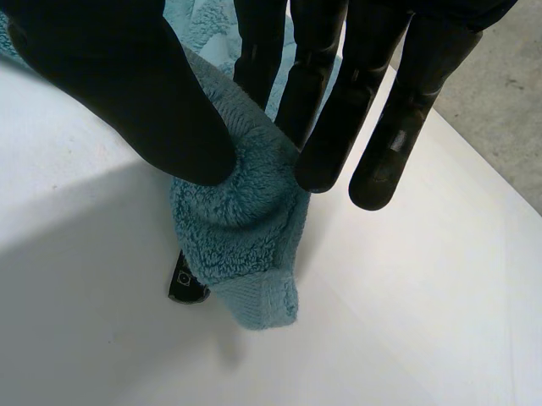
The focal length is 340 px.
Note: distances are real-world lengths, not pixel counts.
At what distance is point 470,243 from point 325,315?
8.90 inches

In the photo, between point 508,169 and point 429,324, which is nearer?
point 429,324

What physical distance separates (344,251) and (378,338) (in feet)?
0.175

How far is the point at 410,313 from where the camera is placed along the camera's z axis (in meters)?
0.207

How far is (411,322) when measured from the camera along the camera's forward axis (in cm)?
20.2

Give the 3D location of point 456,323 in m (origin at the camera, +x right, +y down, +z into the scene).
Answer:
(0.130, 0.085, 0.228)

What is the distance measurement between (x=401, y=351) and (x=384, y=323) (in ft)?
0.054

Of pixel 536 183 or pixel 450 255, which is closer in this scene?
pixel 450 255

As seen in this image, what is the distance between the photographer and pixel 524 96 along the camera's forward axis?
1.737 feet

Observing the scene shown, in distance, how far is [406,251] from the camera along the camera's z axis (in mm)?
247

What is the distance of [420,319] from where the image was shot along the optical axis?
20.9 cm

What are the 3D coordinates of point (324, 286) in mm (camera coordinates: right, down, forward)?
(31, 47, 182)

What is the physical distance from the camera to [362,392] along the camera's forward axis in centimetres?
15.5

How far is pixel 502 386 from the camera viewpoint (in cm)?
21.4

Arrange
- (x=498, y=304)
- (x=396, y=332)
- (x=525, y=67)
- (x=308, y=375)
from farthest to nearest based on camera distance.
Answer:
(x=525, y=67) → (x=498, y=304) → (x=396, y=332) → (x=308, y=375)

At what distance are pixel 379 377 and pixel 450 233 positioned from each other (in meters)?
0.191

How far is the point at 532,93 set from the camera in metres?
0.523

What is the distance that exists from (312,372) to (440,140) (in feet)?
1.529

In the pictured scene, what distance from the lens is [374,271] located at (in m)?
0.213

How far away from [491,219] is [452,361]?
0.267 metres

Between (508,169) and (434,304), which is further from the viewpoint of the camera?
(508,169)

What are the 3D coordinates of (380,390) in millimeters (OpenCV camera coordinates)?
(55, 93, 161)

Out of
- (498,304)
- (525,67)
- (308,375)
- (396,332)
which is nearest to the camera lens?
(308,375)
